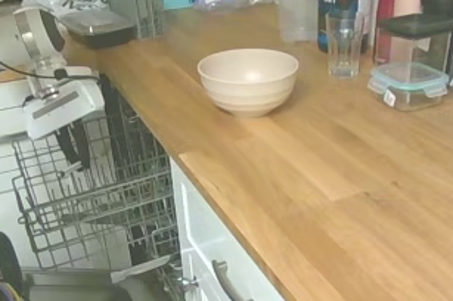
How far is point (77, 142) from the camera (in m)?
1.203
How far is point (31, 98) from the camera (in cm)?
124.5
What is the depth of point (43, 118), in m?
1.221
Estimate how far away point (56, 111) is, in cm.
120.3
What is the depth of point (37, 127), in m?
1.231
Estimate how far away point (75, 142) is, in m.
1.205
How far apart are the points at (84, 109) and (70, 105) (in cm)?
3.9
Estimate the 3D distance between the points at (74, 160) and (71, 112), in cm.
10.1
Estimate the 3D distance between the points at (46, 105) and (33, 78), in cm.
6.3
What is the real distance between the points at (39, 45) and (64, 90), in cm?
11.3
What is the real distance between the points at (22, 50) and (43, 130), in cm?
19.4
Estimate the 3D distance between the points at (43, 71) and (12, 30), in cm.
11.4
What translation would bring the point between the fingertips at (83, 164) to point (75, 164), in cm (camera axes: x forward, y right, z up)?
-0.7, -1.3, 0.0
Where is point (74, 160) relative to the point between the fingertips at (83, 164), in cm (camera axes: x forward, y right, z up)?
-0.7, -1.6, 0.9
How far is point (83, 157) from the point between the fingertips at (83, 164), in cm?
2.1
